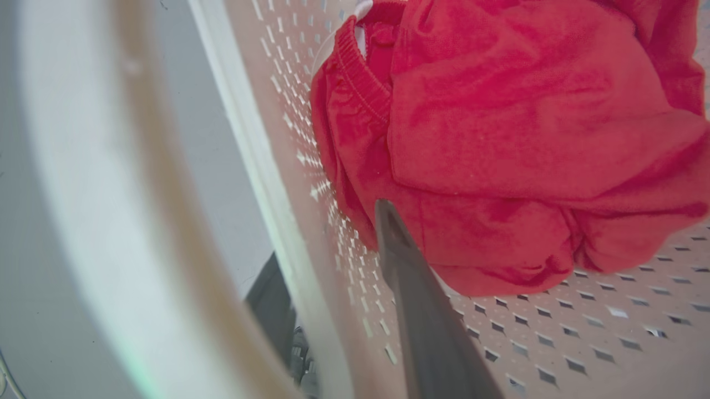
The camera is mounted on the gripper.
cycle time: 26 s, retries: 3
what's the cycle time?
The cycle time is 26 s.

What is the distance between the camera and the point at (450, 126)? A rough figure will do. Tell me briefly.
Roughly 202 millimeters from the viewpoint.

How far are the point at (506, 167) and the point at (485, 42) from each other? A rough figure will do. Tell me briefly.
Looks like 98 millimeters.

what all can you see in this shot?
A basket with holes in it, some fabric inside, and the dark gripper fingers.

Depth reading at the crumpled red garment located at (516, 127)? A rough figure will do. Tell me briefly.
It's about 193 millimeters away.

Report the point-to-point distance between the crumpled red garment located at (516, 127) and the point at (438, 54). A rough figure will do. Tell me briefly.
Somewhere around 85 millimeters.

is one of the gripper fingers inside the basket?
Yes, one finger is inside it.

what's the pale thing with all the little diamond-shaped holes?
a plastic basket

